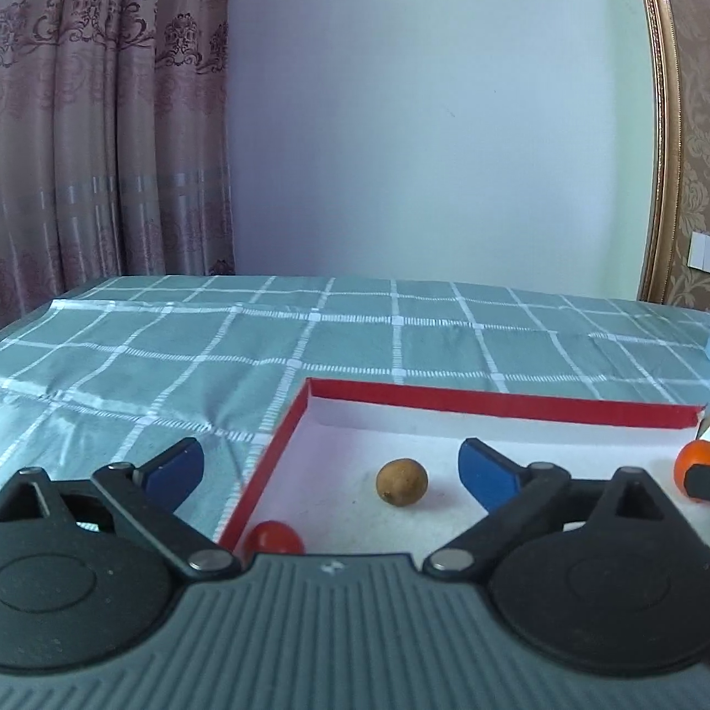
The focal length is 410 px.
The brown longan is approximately 2.8 centimeters in width.
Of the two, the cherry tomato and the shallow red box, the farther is the shallow red box.
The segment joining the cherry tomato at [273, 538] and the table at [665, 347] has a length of 51.3 centimeters.
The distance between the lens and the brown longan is 19.7 centimeters.
